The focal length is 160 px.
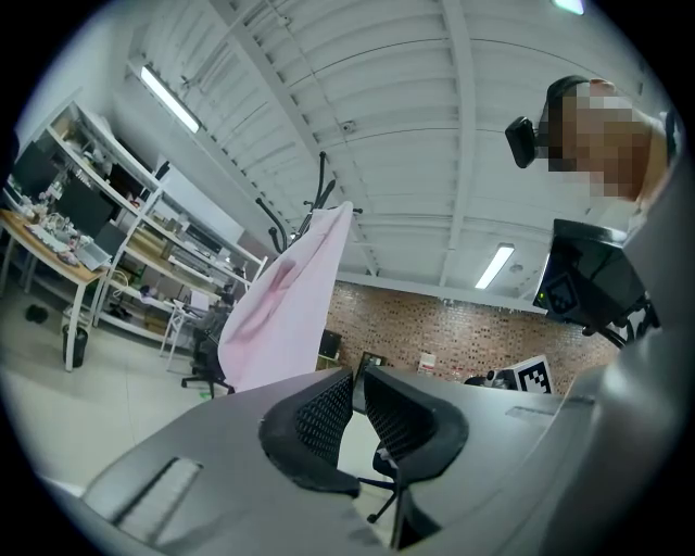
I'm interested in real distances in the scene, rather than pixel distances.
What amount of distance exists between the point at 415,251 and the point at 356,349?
7.067 feet

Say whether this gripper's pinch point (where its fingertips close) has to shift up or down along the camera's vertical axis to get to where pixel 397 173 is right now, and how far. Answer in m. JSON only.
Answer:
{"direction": "up", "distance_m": 1.212}

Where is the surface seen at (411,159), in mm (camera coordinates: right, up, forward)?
(582, 1198, 1340)

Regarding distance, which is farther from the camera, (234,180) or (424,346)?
(424,346)

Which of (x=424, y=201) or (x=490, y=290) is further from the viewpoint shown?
(x=490, y=290)

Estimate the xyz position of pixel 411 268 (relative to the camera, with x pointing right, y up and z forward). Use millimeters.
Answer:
(1221, 250, 3252)

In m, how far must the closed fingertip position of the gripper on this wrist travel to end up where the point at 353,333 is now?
3.335

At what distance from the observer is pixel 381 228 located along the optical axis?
2481mm

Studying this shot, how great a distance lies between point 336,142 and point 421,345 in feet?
10.717

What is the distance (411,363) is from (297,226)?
3412mm

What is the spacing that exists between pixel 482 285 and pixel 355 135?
264.0 cm

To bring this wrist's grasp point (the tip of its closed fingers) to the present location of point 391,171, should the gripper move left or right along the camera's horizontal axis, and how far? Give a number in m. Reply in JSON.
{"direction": "right", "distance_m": 0.418}

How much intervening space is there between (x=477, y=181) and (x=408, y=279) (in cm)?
231.4

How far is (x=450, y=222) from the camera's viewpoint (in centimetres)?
187.9

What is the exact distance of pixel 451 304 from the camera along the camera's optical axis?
112.76 inches

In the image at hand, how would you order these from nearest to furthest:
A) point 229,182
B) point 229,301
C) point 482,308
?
point 229,301 < point 229,182 < point 482,308

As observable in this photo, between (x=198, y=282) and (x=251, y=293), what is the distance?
242.1 centimetres

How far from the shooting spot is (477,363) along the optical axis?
2234 mm

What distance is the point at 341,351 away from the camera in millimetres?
3189

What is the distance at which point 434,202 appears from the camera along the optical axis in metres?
1.709

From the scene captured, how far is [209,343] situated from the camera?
1251 millimetres

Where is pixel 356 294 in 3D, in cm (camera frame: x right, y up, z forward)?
(11.6, -31.5, 366.5)

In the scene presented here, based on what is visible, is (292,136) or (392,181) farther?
(392,181)

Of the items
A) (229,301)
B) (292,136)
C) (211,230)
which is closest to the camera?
(292,136)

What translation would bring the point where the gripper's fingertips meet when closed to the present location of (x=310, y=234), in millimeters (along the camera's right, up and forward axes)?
(-91, 148, 207)

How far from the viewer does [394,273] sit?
3534mm

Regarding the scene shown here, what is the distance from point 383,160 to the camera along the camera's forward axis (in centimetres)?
144.9
